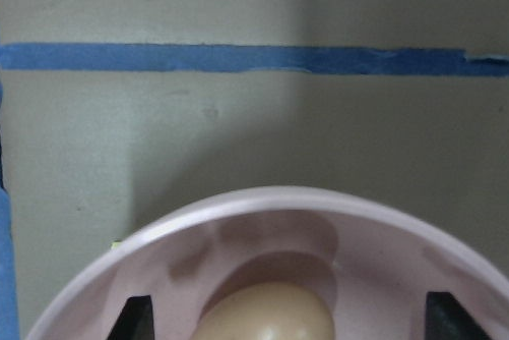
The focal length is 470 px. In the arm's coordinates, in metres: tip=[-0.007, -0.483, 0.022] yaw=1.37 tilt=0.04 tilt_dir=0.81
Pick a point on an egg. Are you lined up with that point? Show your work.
Egg: pixel (262, 338)
Where the gripper would land: (286, 309)
Gap right in the image: about -0.010 m
Gap up in the image: about -0.003 m
Image right, in the arm's axes = (cos(yaw), sin(yaw)) = (cos(1.37), sin(1.37)) = (0.199, 0.980)
Image up, in the arm's axes = (-sin(yaw), cos(yaw)) = (-0.980, 0.199)
Move = gap right * image right + gap up * image up = -0.010 * (0.199, 0.980) + (-0.003) * (-0.980, 0.199) = (0.001, -0.010) m
Target = tip + move = (-0.007, -0.483) + (0.001, -0.010) = (-0.006, -0.493) m
Distance to move = sqrt(0.001^2 + (-0.010)^2) = 0.010 m
Lined up (within 0.02 m)? 0.010 < 0.02, so yes
